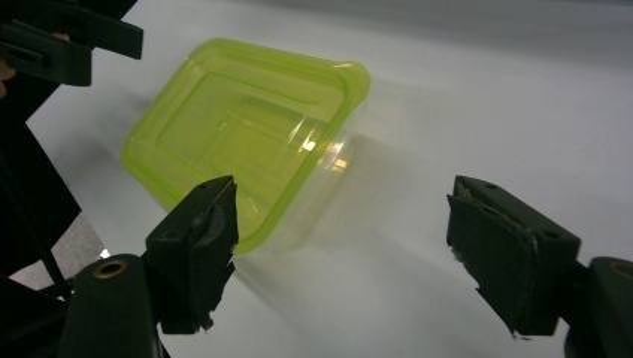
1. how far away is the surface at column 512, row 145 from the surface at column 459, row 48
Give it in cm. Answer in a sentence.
From the surface at column 459, row 48 to the surface at column 512, row 145 it is 7.6 cm.
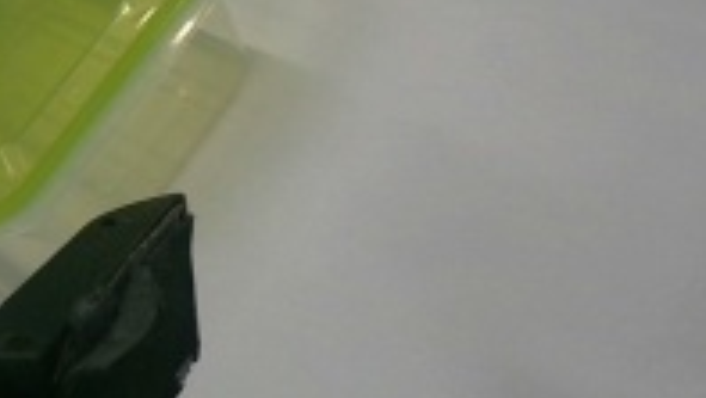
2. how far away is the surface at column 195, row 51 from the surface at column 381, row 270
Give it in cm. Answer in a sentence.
From the surface at column 381, row 270 to the surface at column 195, row 51 it is 11.5 cm.
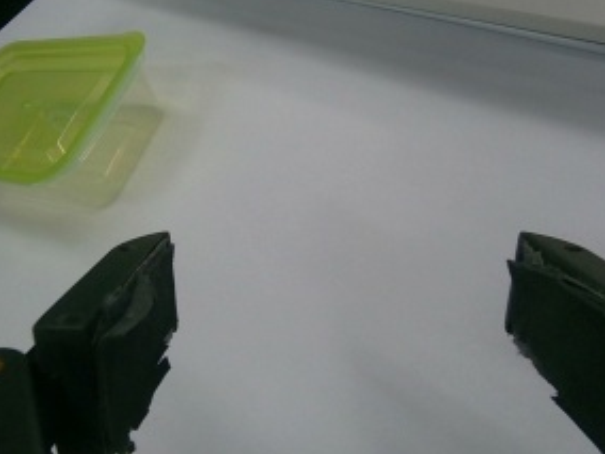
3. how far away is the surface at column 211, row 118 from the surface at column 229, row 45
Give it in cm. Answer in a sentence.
From the surface at column 229, row 45 to the surface at column 211, row 118 it is 6.6 cm.
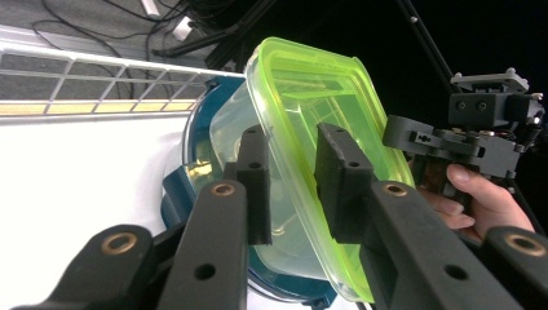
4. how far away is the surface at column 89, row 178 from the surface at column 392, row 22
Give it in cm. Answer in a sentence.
From the surface at column 392, row 22 to the surface at column 89, row 178 it is 121.9 cm.
